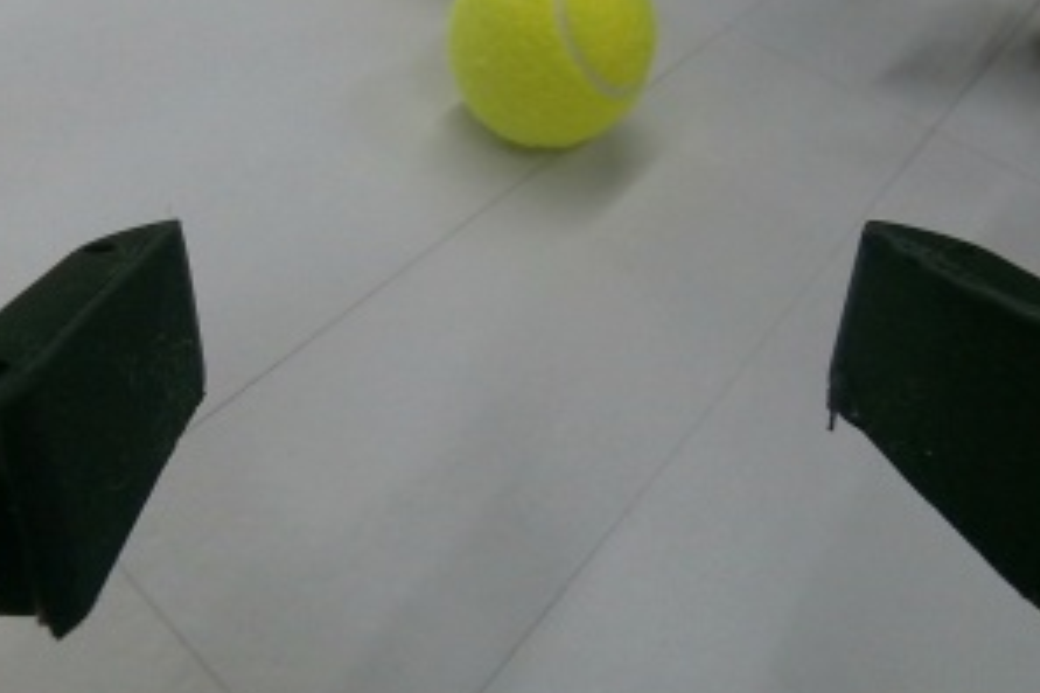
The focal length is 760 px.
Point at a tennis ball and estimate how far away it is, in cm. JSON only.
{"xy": [555, 8], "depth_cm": 21.6}
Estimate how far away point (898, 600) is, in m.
0.177
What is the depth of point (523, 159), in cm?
26.1
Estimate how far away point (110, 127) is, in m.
0.250
